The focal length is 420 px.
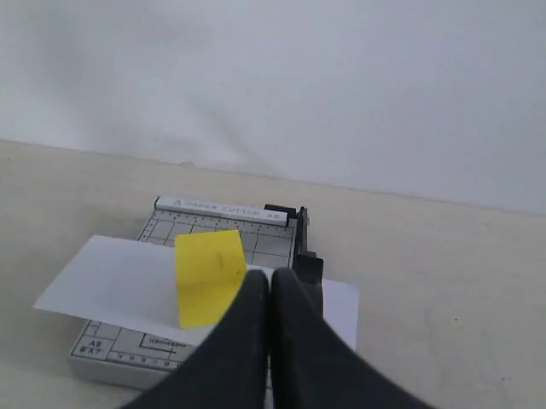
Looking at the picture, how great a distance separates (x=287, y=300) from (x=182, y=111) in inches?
20.38

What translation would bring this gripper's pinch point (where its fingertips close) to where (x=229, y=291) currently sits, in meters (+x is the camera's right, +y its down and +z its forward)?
(-0.034, 0.056, 0.230)

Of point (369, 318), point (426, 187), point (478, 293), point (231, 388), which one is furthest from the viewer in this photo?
point (426, 187)

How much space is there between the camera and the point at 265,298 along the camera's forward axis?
98mm

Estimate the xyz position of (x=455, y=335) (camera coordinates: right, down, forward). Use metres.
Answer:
(0.182, 0.148, 0.422)

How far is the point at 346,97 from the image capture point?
0.530 m

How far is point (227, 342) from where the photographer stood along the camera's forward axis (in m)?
0.079

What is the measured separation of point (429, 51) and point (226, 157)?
302 mm

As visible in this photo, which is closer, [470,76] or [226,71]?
[470,76]

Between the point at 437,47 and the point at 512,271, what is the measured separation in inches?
10.82

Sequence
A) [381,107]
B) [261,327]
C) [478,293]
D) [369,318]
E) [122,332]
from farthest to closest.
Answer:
[381,107] > [478,293] > [369,318] > [122,332] > [261,327]

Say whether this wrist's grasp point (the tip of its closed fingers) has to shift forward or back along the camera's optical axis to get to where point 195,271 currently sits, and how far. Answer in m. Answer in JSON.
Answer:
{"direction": "forward", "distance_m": 0.227}

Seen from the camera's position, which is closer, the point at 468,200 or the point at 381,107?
the point at 381,107

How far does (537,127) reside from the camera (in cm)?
51.5

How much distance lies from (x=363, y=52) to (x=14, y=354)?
0.469 metres

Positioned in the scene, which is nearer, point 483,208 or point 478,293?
point 478,293

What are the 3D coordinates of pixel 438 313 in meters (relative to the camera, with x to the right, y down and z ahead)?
(0.174, 0.132, 0.443)

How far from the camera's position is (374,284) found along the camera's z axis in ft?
1.539

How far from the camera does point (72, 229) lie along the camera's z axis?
20.00 inches

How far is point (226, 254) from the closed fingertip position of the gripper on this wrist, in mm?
249

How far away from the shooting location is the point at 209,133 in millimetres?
596

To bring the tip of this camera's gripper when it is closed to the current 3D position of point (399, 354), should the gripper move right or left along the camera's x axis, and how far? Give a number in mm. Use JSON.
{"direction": "right", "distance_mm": 122}

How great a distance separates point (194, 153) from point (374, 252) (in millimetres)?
294

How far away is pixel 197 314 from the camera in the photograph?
0.359m

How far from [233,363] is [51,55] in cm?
60.2

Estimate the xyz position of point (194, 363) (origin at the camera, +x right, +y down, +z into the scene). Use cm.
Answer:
(-1.3, 3.0, 7.2)

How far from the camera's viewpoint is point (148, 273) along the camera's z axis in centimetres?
41.4
